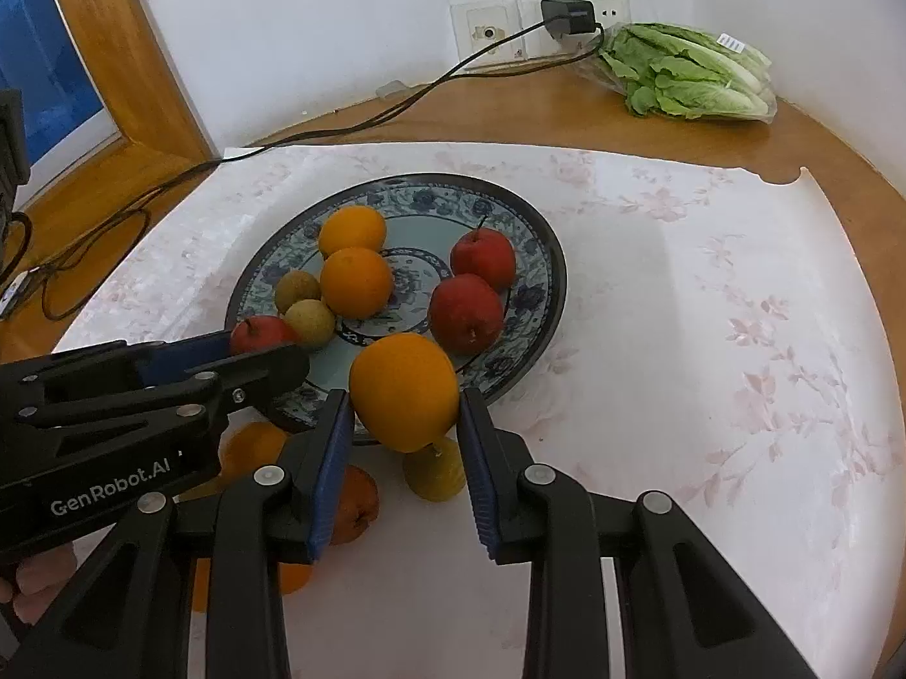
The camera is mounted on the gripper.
If the photo were rotated a quarter turn counterclockwise, would the pale floral cloth located at (716, 364) end up nearer the bottom or top? -> Top
Tearing strips off a print of this image starting at its top, which of the orange located at (354, 276) or the yellow fruit located at (404, 390) is torn away first? -> The orange
